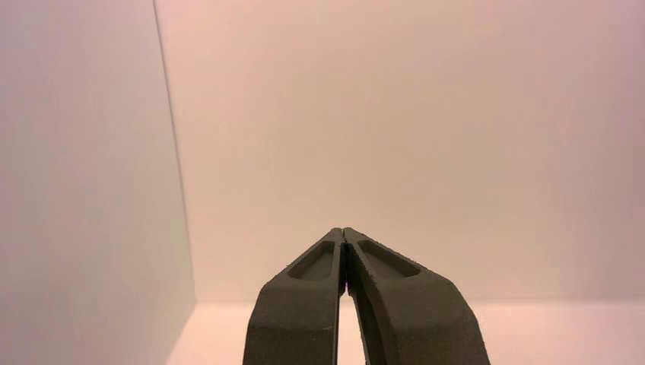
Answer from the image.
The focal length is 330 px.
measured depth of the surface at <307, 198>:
50 centimetres
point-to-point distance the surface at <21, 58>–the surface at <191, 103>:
20 centimetres
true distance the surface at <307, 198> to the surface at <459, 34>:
30 centimetres
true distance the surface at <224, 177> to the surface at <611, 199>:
58 centimetres
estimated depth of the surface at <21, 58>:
28 centimetres
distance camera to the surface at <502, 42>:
41 centimetres
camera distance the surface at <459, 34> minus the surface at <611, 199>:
-7 centimetres
